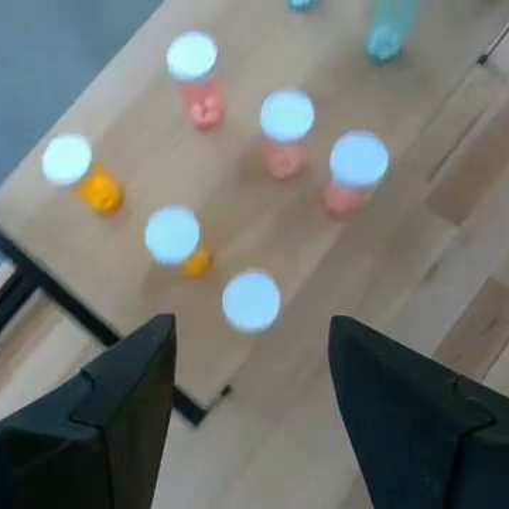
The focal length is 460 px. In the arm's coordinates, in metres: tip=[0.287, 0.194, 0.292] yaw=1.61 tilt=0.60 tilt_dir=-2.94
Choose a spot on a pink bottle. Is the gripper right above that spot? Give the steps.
Pink bottle: at (192, 51)
Where the gripper would land: (271, 363)
Error right in the picture ≈ -0.035 m
Error up in the picture ≈ 0.156 m
Picture right, in the arm's axes = (cos(yaw), sin(yaw)) = (cos(1.61), sin(1.61)) = (-0.039, 0.999)
Picture up, in the arm's axes = (-sin(yaw), cos(yaw)) = (-0.999, -0.039)
Move = error right × picture right + error up × picture up = -0.035 × (-0.039, 0.999) + 0.156 × (-0.999, -0.039) = (-0.154, -0.041) m
Target = tip + move = (0.287, 0.194) + (-0.154, -0.041) = (0.133, 0.153) m
Length of the move = √((-0.154)² + (-0.041)²) = 0.159 m
Lined up (within 0.02 m)? 0.159 ≥ 0.02, so no
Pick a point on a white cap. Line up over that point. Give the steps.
White cap: at (252, 297)
Where the gripper would land: (271, 363)
Error right in the picture ≈ -0.007 m
Error up in the picture ≈ 0.025 m
Picture right, in the arm's axes = (cos(yaw), sin(yaw)) = (cos(1.61), sin(1.61)) = (-0.039, 0.999)
Picture up, in the arm's axes = (-sin(yaw), cos(yaw)) = (-0.999, -0.039)
Move = error right × picture right + error up × picture up = -0.007 × (-0.039, 0.999) + 0.025 × (-0.999, -0.039) = (-0.025, -0.008) m
Target = tip + move = (0.287, 0.194) + (-0.025, -0.008) = (0.262, 0.186) m
Length of the move = √((-0.025)² + (-0.008)²) = 0.026 m
Lined up to begin with (within 0.02 m)? 0.026 ≥ 0.02, so no
